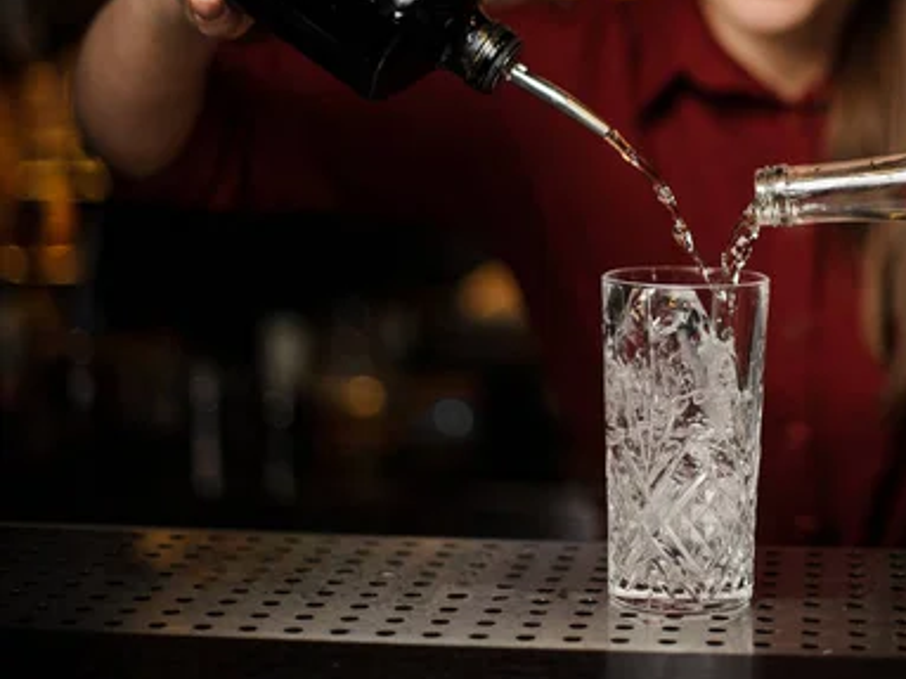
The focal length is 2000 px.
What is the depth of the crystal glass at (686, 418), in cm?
116.5
